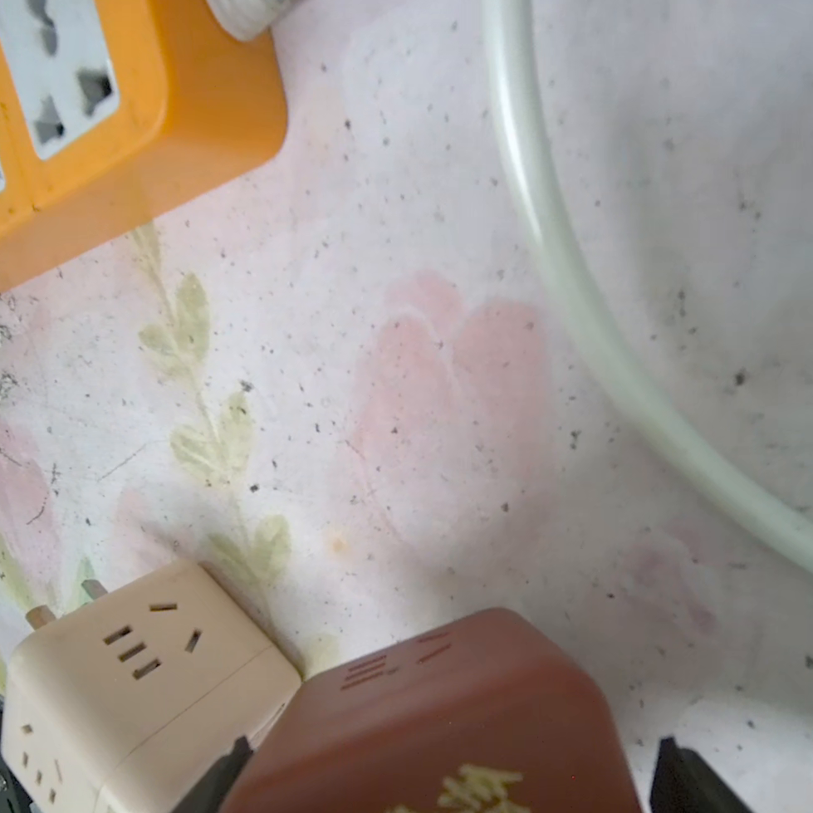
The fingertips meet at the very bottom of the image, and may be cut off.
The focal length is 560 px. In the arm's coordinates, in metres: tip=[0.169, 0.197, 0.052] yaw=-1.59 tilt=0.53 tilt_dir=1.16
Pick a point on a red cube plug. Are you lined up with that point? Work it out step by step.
Red cube plug: pixel (438, 754)
Where the gripper would land: (544, 646)
Offset right in the picture ~ 0.009 m (measured in the arm's xy plane; from this camera angle, the point appears left of the landing spot)
Offset up in the picture ~ 0.025 m (measured in the arm's xy plane; from this camera angle, the point appears below the landing spot)
Picture right, in the arm's axes = (cos(yaw), sin(yaw)) = (cos(-1.59), sin(-1.59)) = (-0.019, -1.000)
Picture up, in the arm's axes = (-sin(yaw), cos(yaw)) = (1.000, -0.019)
Move = offset right * picture right + offset up * picture up = 0.009 * (-0.019, -1.000) + 0.025 * (1.000, -0.019) = (0.025, -0.009) m
Goal = tip + move = (0.169, 0.197) + (0.025, -0.009) = (0.194, 0.188) m
Length of the move = sqrt(0.025**2 + (-0.009)**2) = 0.027 m
Lined up (within 0.02 m)? 0.027 >= 0.02, so no
